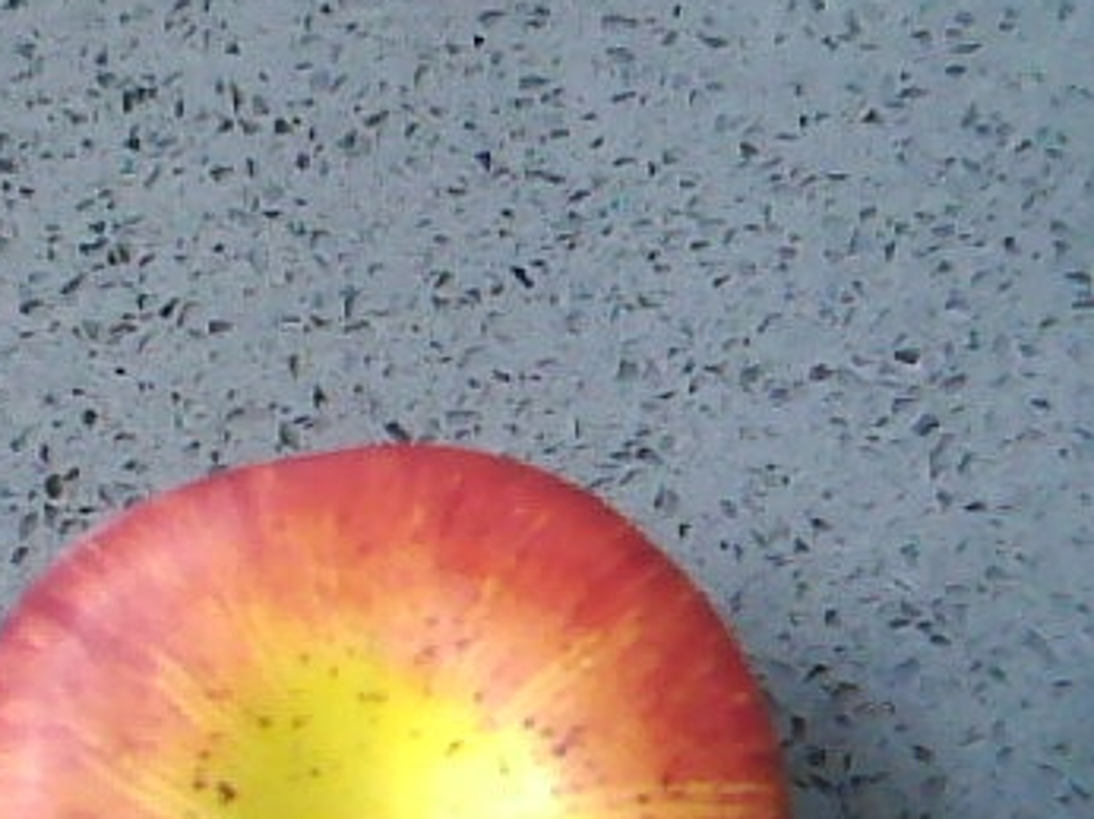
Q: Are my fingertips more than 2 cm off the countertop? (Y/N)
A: Y
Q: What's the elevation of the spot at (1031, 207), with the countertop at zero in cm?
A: 0.0 cm
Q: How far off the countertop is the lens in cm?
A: 16.9 cm
